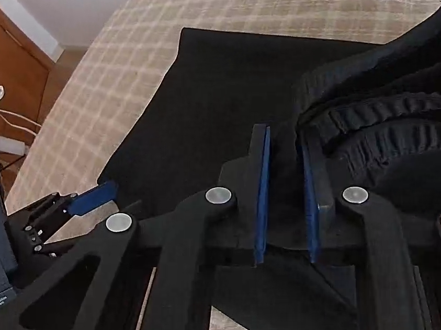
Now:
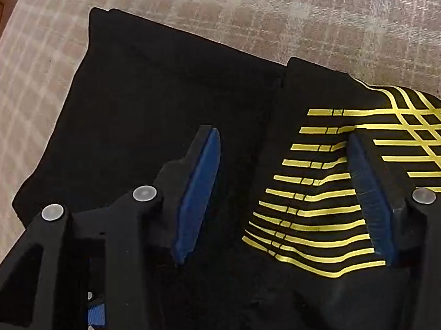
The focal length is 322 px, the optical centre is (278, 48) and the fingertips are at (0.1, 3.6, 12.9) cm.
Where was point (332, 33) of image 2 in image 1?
[355, 24]
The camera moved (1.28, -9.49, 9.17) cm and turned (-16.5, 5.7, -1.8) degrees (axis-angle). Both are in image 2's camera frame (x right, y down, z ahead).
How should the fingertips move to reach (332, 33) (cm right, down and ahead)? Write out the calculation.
Same point in image 1: (355, 24)
Lens distortion: small
Without the rotation = (355, 24) rotated by (16.5, -5.7, 1.8) degrees = (328, -71)
Disparity in y = -71 - 33 = -104 px
Pixels from centre = -71 - 48 = -119 px
Depth = (focal length * move down - pixels from centre * move ahead) / disparity = (322 * (-9.49) - (-119) * 9.17) / (-104) = (-3055.78 - (-1091.23)) / (-104) = -1964.55 / (-104) = 18.9 cm
Right of the camera = (x - centre x) * depth / focal length = (332 - 278) * 18.9 / 322 = 3.2 cm
Down from the camera = (y - centre y) * depth / focal length = (33 - 48) * 18.9 / 322 = -0.9 cm
From the fingertips = (right, down, depth) - fingertips = (3.2, -0.9, 18.9) - (0.1, 3.6, 12.9) = (3.1, -4.5, 6.0) cm
Between the fingers? no
